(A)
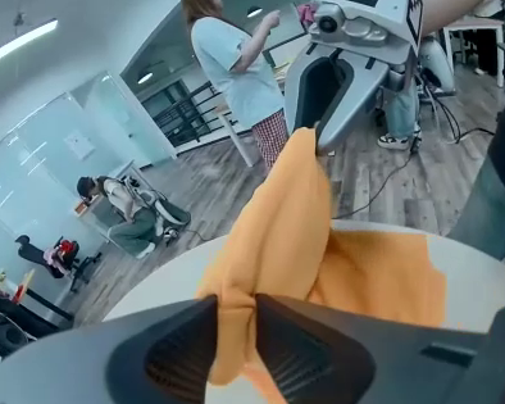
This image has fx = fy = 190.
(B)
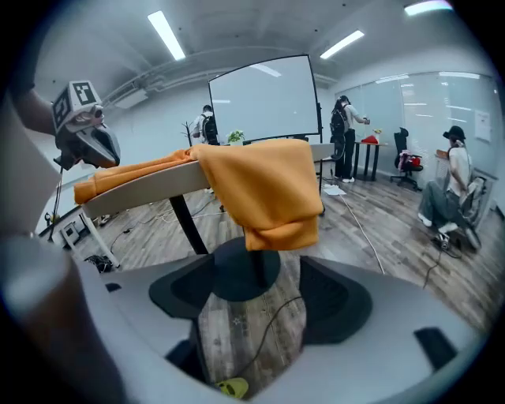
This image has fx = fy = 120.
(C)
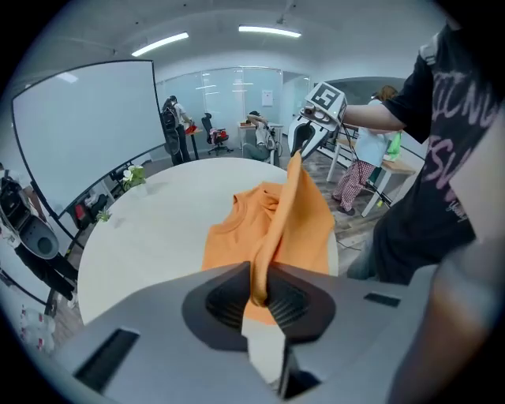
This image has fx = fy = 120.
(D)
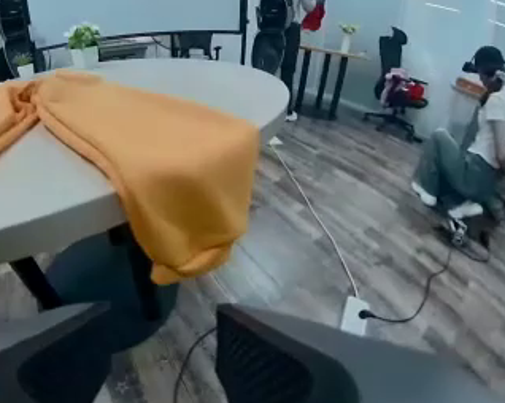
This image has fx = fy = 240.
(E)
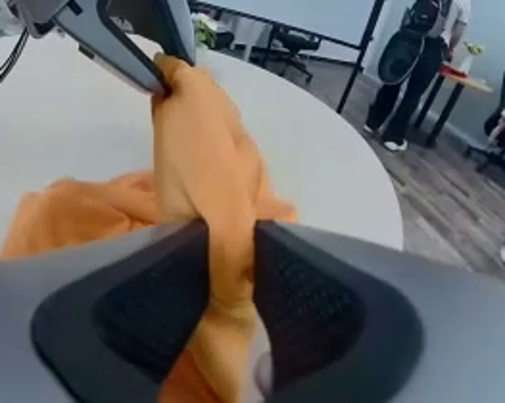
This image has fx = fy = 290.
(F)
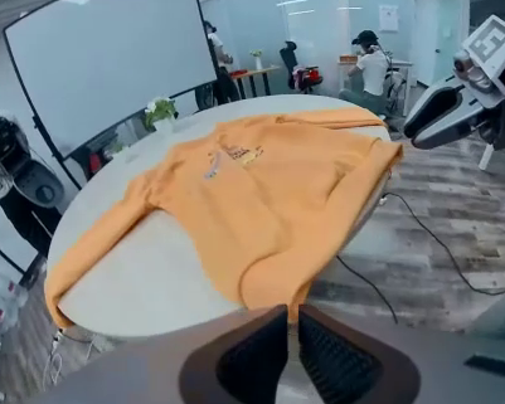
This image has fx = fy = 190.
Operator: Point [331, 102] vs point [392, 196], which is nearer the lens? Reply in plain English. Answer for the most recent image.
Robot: That's point [331, 102].
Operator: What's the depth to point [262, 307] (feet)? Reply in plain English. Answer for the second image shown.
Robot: Roughly 1.7 feet.
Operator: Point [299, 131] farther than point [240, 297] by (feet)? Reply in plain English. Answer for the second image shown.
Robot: by 1.7 feet
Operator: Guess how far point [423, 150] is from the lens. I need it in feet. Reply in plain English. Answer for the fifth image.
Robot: Estimated at 8.3 feet.
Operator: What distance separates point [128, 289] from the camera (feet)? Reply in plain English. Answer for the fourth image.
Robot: Maybe 2.6 feet.
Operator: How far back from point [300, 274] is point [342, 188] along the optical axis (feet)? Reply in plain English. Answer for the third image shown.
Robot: Close to 4.3 feet.
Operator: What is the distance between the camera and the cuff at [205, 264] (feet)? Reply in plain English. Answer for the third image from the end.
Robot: I'd say 0.6 feet.
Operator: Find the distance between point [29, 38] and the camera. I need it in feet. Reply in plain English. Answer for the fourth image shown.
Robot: About 2.5 feet from the camera.
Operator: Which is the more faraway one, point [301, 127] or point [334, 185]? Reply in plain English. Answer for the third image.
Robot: That's point [334, 185].
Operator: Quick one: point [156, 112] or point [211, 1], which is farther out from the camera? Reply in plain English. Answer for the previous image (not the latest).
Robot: Point [211, 1], it's more distant.
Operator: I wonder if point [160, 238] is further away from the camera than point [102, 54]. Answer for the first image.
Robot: no
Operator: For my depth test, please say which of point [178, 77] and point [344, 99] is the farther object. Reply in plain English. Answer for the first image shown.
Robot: Point [178, 77] is further away.
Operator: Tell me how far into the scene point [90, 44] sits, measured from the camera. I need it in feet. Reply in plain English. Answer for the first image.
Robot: Close to 7.3 feet.
